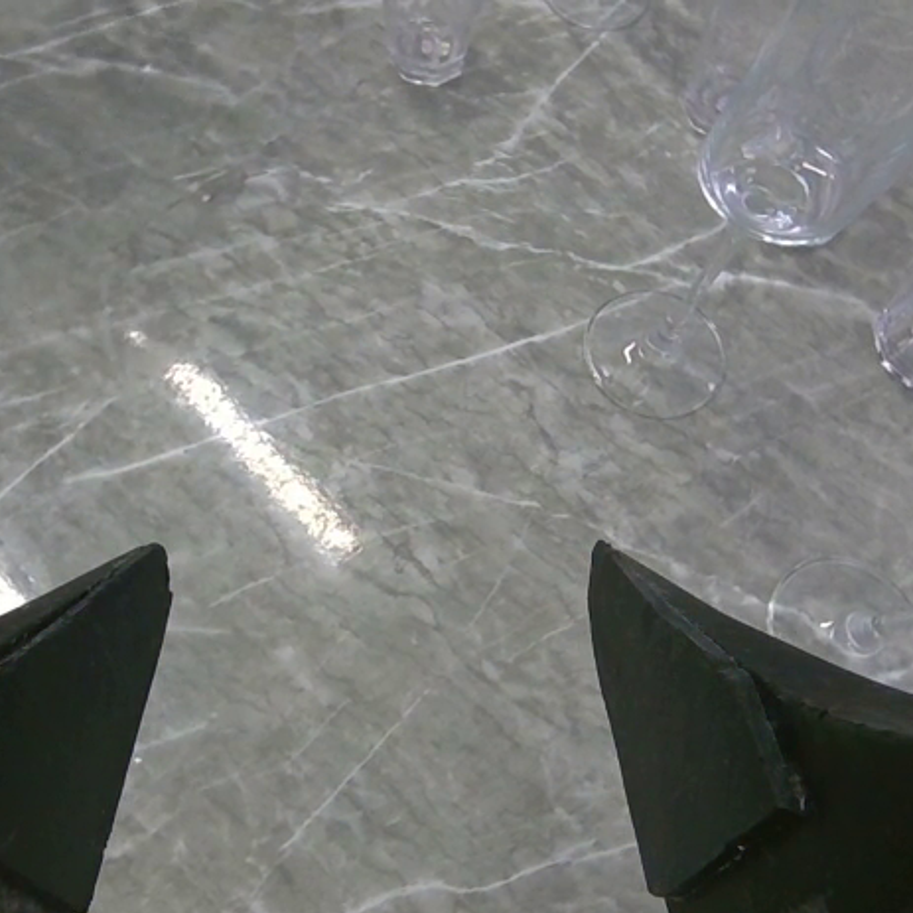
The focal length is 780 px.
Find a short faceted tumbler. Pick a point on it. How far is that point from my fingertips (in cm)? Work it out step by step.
Where the fingertips would meet: at (373, 566), depth ≈ 14.9 cm
Short faceted tumbler: at (428, 58), depth ≈ 46.9 cm
Ahead = object depth − fingertip depth = 46.9 − 14.9 = 32.0 cm
Right of the fingertips ≈ 2.2 cm
Down from the fingertips ≈ -26.9 cm
Total distance = √(ahead² + right² + down²) = √(32.0² + 2.2² + (-26.9)²) = 41.9 cm
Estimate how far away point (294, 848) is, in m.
0.317
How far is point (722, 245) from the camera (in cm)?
42.8
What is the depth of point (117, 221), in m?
0.419
